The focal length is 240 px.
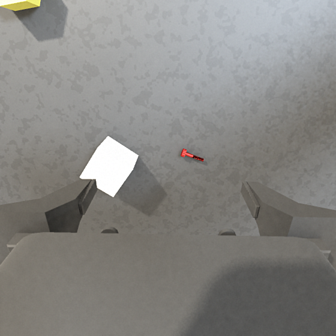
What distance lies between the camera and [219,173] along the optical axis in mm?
216

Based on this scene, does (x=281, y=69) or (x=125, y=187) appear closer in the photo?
(x=281, y=69)

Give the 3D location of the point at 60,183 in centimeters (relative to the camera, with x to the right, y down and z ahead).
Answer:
(-10.1, 1.4, 22.5)

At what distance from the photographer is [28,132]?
0.206 metres

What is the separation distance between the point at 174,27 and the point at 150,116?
67 mm

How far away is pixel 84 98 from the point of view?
193 millimetres

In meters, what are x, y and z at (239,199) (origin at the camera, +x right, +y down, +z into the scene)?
(0.068, 0.031, 0.227)

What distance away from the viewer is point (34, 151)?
0.698 ft

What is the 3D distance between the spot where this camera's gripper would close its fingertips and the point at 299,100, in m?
0.140

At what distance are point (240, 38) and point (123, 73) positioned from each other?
0.294 feet

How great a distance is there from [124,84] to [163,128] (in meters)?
0.047

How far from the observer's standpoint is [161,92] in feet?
0.620

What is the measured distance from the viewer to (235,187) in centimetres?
22.2

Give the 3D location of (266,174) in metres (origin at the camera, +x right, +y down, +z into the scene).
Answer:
(0.089, 0.006, 0.216)

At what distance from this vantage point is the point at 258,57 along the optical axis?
0.177 metres

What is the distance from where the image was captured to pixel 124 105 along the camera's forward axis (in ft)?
0.637

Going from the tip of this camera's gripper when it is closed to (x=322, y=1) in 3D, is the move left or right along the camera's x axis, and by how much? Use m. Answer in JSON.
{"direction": "right", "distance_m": 0.105}

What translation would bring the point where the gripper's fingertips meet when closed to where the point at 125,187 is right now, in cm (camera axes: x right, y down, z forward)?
(-4.0, 0.9, 10.7)

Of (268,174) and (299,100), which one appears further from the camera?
(268,174)

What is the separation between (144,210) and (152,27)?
0.515 feet

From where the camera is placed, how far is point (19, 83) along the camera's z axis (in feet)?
0.622

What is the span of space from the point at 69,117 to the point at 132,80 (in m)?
0.062

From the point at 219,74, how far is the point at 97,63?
0.305ft

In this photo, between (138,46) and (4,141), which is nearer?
(138,46)
